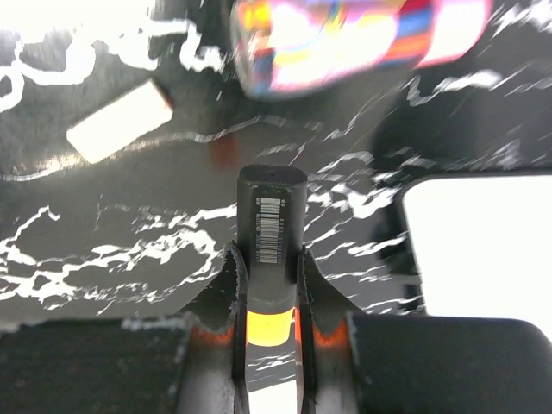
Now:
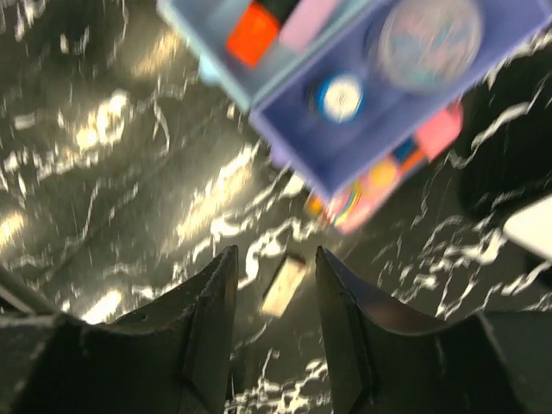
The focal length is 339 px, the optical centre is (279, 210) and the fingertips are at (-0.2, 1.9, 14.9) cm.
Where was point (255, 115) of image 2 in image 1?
out of view
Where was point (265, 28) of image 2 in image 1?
out of view
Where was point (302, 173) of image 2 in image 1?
out of view
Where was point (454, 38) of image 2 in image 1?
out of view
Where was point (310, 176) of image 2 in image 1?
out of view
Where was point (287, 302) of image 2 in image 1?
[116, 147]
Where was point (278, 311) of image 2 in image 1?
[92, 154]
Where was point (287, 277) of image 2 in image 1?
[135, 109]
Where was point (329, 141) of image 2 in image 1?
out of view
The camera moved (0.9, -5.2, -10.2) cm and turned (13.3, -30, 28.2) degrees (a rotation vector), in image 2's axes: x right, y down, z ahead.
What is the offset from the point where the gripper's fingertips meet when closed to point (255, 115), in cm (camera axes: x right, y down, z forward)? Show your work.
In image 1: out of view, so can't triangulate
Depth by eye: about 19.7 cm
Right of the camera = (x - centre x) * depth / focal length = (255 - 279) * 19.7 / 339 = -1.4 cm
Down from the camera = (y - centre y) * depth / focal length = (115 - 210) * 19.7 / 339 = -5.5 cm
Offset = (right, down, depth) - fingertips = (-1.4, -5.5, 19.7) - (-0.2, 1.9, 14.9) = (-1.2, -7.4, 4.8) cm
Would the fingertips close on that exact spot? no
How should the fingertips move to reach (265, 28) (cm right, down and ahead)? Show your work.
In image 1: out of view, so can't triangulate
Depth by eye: about 23.5 cm
Right of the camera: about -1.0 cm
Down from the camera: about -12.8 cm
Offset = (right, down, depth) - fingertips = (-1.0, -12.8, 23.5) - (-0.2, 1.9, 14.9) = (-0.8, -14.7, 8.6) cm
Would the fingertips close on that exact spot? no
